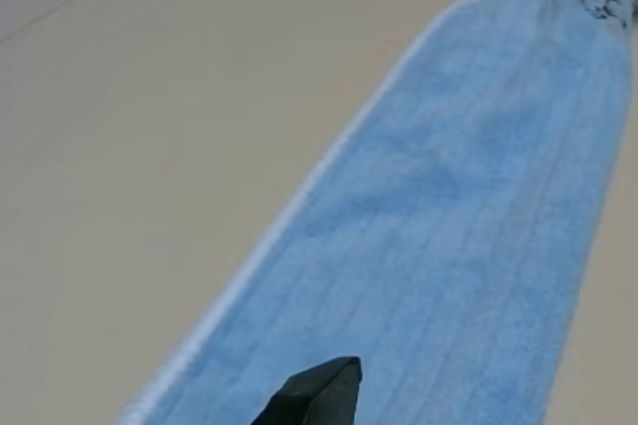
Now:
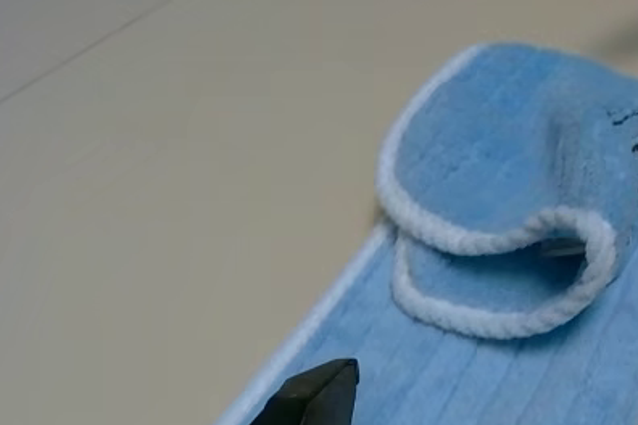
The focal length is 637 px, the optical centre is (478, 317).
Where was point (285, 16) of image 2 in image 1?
[163, 36]
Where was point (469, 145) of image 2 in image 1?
moved
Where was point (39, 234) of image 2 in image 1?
out of view
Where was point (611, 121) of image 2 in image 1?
moved
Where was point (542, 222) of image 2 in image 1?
moved
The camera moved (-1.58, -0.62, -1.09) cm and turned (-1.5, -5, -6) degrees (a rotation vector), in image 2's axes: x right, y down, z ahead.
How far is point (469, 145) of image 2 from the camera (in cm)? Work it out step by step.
Match in image 1: it moved, so can't triangulate
Depth ≈ 25.0 cm
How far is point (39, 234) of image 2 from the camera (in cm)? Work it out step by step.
Match in image 1: out of view, so can't triangulate
Depth ≈ 28.9 cm
